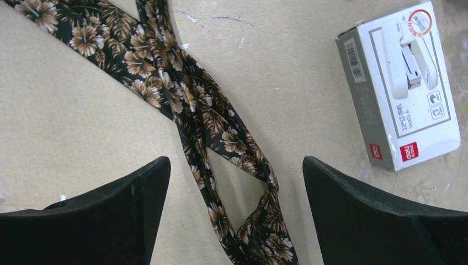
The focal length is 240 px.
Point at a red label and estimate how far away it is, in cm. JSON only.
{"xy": [410, 152], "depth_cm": 17.3}
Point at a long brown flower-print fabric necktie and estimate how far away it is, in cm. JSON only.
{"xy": [131, 47], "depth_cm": 18.7}
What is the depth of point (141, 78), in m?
0.186
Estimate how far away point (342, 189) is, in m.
0.093
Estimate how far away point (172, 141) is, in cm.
20.0
